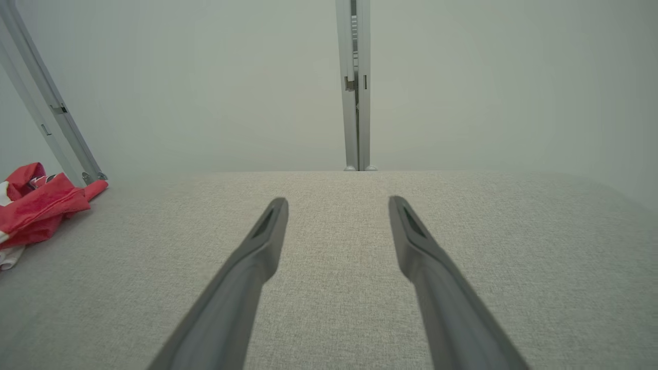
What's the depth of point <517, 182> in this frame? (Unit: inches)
15.8 inches
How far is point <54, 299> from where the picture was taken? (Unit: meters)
0.265 meters
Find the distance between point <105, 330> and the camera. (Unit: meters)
0.231 meters
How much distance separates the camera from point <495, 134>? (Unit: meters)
0.667 meters
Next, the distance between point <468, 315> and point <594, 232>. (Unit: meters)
0.361 meters
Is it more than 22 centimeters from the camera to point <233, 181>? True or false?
true
